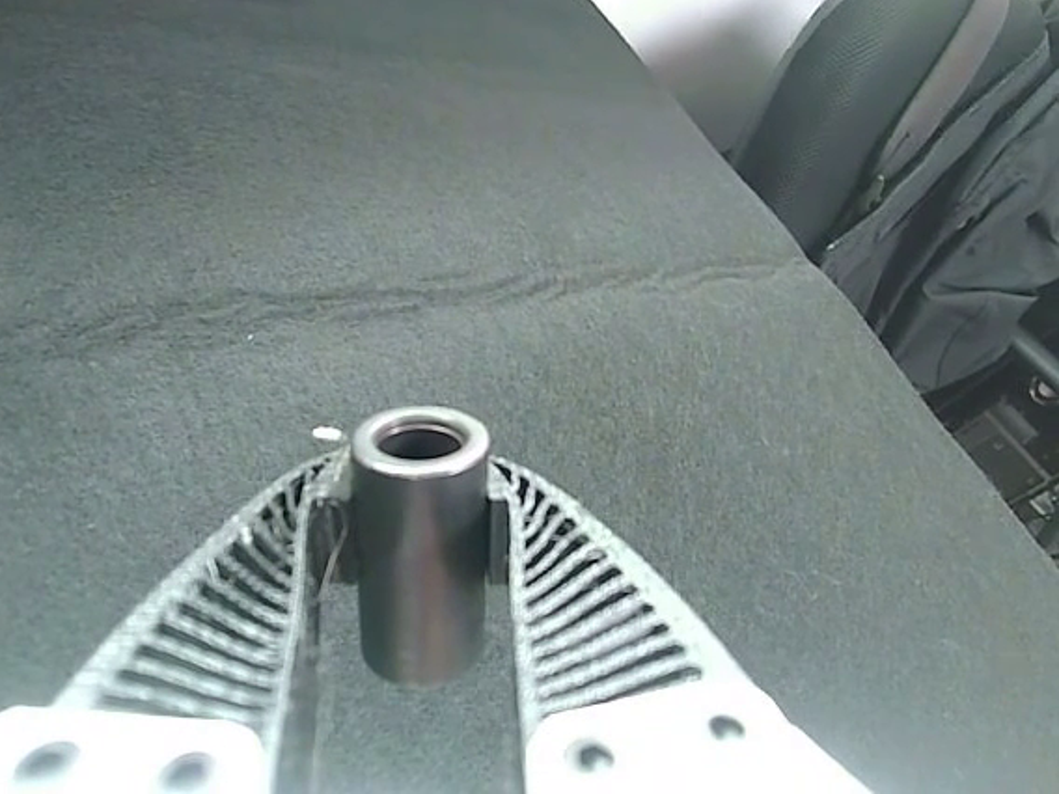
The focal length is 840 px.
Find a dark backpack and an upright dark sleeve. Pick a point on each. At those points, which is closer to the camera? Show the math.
Dark backpack: at (931, 142), depth: about 70.9 cm
Upright dark sleeve: at (420, 552), depth: about 11.9 cm
Compare the depths: 11.9 < 70.9
Closer: upright dark sleeve
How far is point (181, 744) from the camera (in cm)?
7.3
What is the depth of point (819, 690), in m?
0.279
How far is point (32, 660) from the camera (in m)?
0.184
